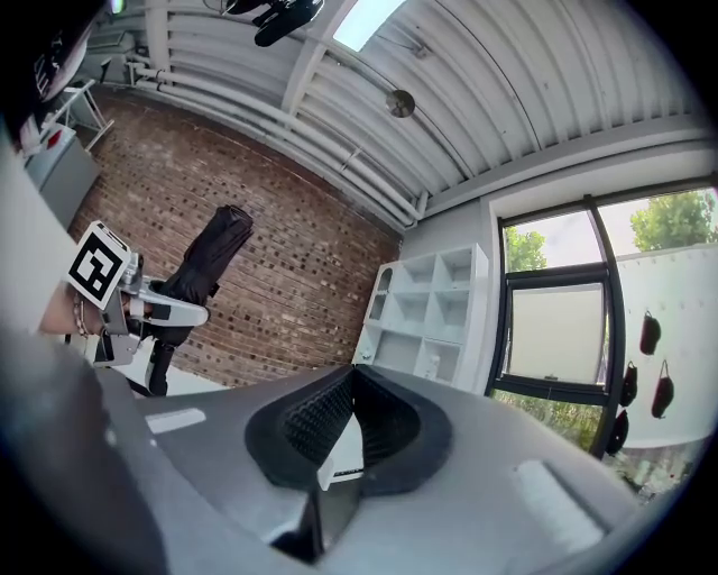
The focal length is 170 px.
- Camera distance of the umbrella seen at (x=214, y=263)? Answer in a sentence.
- It's 0.20 m away.
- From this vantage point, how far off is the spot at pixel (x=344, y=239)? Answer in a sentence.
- It's roughly 1.67 m from the lens.
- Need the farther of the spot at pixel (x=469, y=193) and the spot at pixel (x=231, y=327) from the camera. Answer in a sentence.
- The farther one is the spot at pixel (x=469, y=193).
